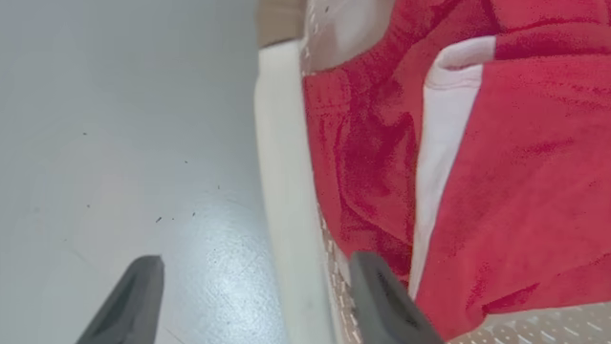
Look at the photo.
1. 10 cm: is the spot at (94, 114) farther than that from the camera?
yes
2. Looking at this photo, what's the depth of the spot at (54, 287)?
about 27.6 cm
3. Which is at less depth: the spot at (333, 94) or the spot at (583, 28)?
the spot at (583, 28)
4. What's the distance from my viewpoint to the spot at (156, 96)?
about 26.5 cm
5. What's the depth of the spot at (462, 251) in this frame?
about 20.0 cm
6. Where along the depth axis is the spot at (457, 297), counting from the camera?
about 20.7 cm
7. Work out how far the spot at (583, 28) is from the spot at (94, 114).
about 23.7 cm
